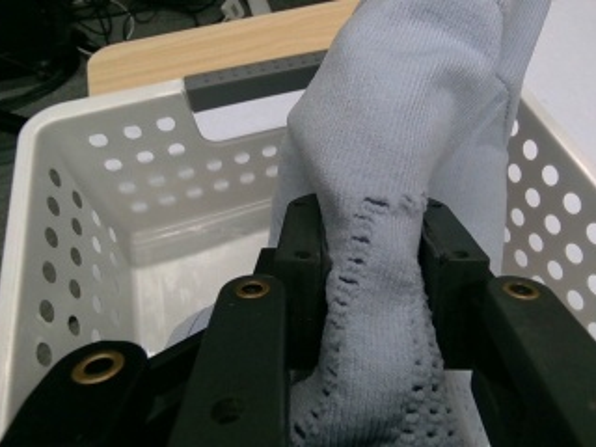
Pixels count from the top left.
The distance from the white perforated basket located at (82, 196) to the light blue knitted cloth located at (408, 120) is sixteen centimetres.
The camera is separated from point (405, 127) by nine centimetres.
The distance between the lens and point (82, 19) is one hundred forty-eight centimetres.
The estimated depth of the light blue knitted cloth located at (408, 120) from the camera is ten centimetres.
